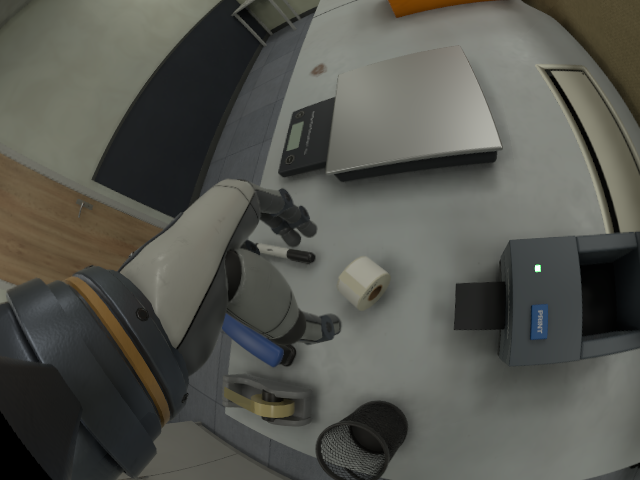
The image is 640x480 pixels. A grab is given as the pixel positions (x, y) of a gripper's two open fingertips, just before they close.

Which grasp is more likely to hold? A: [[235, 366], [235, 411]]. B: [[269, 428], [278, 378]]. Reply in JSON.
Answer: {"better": "B", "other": "off_balance"}

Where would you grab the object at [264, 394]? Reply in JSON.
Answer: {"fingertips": [[258, 419], [262, 370]]}

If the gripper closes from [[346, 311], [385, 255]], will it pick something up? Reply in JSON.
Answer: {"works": true}

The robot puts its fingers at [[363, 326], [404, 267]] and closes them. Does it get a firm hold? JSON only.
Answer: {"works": false, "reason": "slips"}

